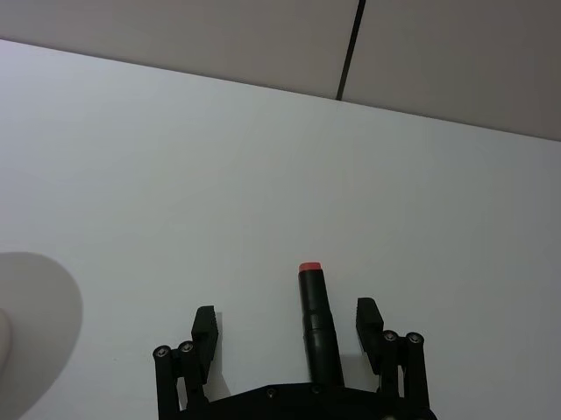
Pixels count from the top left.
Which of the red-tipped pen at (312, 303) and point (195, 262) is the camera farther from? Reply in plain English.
Point (195, 262).
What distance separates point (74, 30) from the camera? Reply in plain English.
That's 11.7 in.
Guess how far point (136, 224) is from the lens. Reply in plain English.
Looks like 9.0 in.
